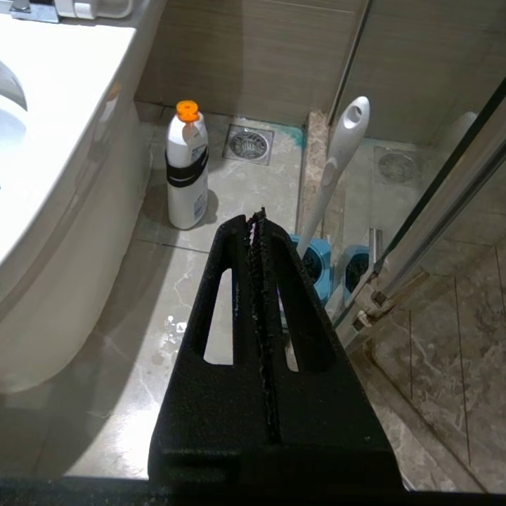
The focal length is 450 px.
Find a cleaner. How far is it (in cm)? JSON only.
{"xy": [185, 169], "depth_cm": 70.9}
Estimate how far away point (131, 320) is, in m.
0.76
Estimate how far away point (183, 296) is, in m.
0.79
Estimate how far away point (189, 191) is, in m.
0.76
